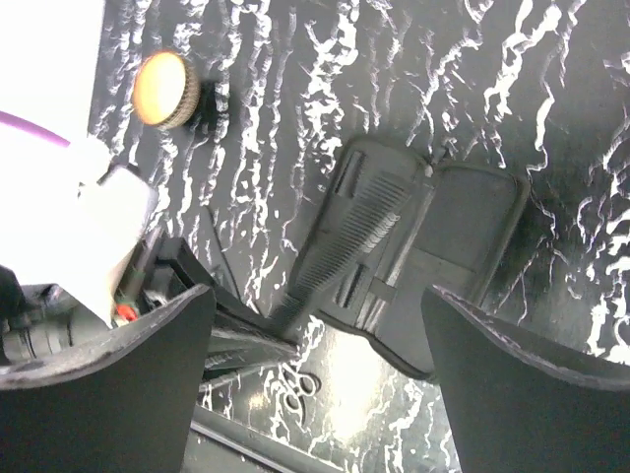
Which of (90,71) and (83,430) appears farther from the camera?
(90,71)

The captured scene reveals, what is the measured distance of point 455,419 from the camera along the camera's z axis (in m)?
0.11

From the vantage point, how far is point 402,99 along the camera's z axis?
0.44 m

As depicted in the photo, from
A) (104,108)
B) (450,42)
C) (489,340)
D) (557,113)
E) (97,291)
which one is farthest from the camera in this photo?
(104,108)

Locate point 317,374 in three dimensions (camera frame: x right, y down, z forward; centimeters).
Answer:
(-0.2, 16.6, 47.6)

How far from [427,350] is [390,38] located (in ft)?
1.17

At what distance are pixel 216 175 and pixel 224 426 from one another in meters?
0.36

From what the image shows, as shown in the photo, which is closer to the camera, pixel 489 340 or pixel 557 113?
pixel 489 340

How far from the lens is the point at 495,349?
0.09 metres

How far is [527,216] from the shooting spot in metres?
0.38

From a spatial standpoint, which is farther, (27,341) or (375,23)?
(375,23)

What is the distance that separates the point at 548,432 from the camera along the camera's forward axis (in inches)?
2.59

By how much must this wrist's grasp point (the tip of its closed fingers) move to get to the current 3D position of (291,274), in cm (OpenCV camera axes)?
(-3.3, 2.4, 34.6)

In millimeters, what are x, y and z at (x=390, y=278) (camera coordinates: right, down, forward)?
(79, 42, 430)

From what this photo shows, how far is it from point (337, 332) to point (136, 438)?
0.39 metres

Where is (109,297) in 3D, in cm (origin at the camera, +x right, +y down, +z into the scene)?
(-11.0, 3.0, 20.1)

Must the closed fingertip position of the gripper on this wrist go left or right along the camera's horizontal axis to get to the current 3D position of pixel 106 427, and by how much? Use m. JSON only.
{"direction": "left", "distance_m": 0.040}

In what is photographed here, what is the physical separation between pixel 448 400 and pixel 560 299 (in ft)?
1.01

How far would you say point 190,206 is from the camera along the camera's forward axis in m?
0.59

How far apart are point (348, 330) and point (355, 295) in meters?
0.04

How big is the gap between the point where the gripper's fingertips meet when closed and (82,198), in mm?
121

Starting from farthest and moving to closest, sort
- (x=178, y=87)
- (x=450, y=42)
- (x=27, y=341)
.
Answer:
(x=178, y=87)
(x=450, y=42)
(x=27, y=341)

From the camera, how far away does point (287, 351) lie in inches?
11.11

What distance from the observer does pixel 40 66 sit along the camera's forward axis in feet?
2.23

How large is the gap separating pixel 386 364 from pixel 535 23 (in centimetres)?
38.9

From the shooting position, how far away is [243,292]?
0.53 m

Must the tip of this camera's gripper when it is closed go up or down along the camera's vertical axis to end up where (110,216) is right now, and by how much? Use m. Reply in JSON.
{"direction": "up", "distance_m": 0.031}
